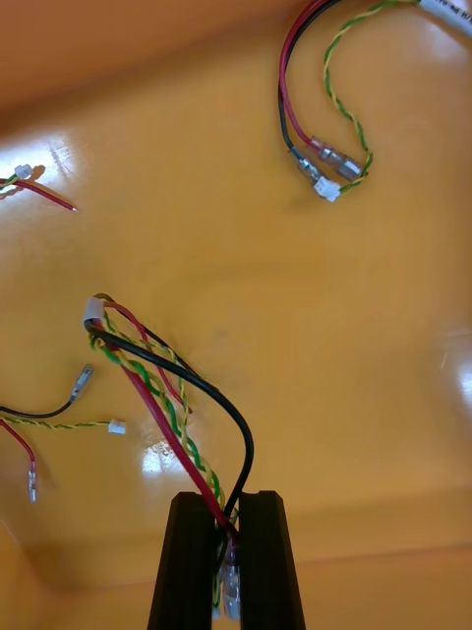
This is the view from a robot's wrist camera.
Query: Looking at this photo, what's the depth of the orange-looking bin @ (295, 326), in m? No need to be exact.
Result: Around 0.17m.
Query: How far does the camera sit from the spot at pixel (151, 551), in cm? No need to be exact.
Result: Around 23cm.
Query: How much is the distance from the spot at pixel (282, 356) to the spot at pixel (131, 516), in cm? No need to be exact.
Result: Around 13cm.
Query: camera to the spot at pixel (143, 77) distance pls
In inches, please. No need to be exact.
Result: Around 5in.
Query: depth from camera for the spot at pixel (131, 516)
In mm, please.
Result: Around 221mm.
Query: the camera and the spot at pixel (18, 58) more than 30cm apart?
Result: No.
